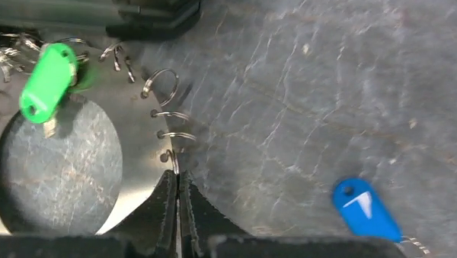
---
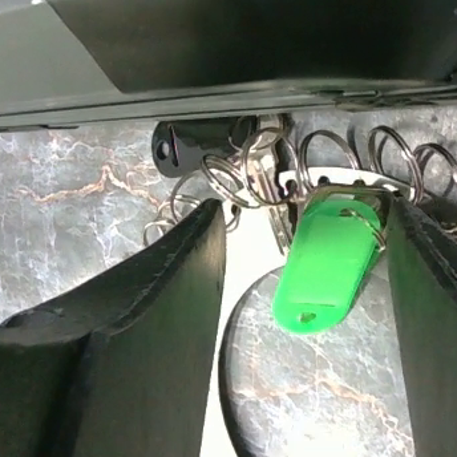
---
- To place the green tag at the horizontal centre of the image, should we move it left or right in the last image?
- Left.
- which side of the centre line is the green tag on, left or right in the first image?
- Left.
